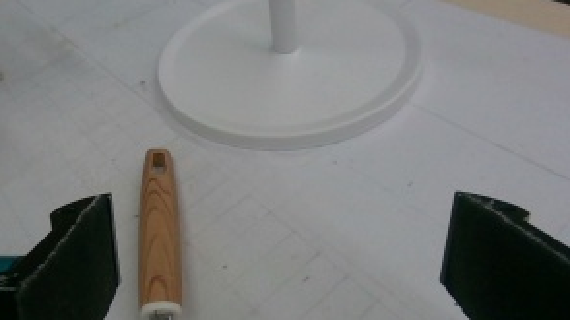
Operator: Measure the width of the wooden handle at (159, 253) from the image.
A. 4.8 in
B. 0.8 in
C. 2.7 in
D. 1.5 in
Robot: B
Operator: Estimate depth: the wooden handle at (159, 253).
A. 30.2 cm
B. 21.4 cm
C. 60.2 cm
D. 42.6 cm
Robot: B
